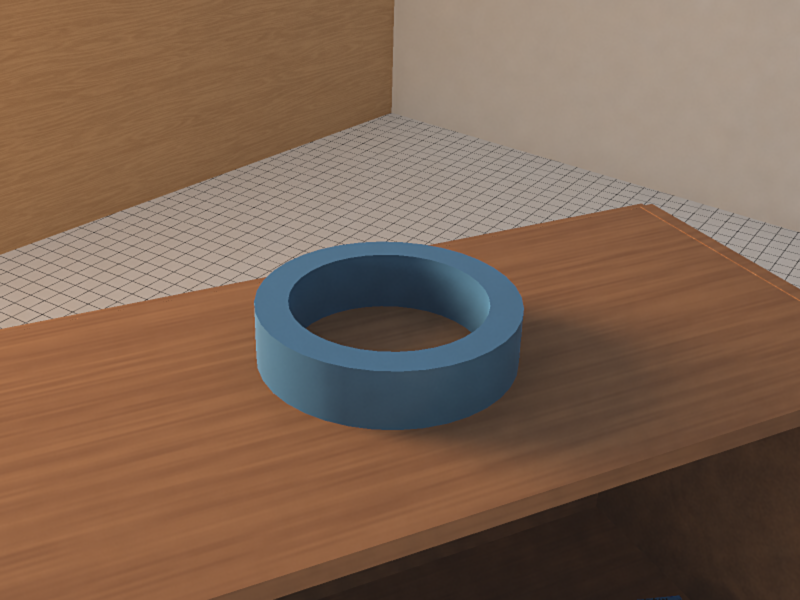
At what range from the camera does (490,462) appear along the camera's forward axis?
350 millimetres

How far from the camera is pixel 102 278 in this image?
119.40 inches

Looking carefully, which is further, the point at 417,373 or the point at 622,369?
the point at 622,369

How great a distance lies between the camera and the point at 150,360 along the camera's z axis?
399 millimetres

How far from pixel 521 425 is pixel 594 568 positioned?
0.252 m

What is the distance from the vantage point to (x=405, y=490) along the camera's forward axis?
0.336m

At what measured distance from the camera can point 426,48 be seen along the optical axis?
13.660ft

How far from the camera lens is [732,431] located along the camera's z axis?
36.9 cm

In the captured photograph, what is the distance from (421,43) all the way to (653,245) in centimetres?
380.0

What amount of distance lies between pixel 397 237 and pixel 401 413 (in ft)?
9.774

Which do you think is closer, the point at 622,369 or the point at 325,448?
the point at 325,448

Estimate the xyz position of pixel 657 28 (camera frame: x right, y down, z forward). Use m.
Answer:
(0.859, -0.905, 3.513)

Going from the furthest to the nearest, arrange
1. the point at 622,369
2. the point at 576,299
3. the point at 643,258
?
the point at 643,258 > the point at 576,299 > the point at 622,369

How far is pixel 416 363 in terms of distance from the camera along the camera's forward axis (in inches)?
14.07

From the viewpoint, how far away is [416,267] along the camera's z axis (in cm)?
43.1

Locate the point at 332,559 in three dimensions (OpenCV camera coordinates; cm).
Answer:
(-2.0, 7.6, 30.7)

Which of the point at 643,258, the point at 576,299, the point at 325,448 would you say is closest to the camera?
the point at 325,448

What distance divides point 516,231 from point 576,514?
205 mm

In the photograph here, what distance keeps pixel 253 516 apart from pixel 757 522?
11.36 inches

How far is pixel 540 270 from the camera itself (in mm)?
475

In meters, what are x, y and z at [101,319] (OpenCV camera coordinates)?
(-0.121, 0.008, 0.426)

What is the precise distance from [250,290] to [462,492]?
0.157 metres
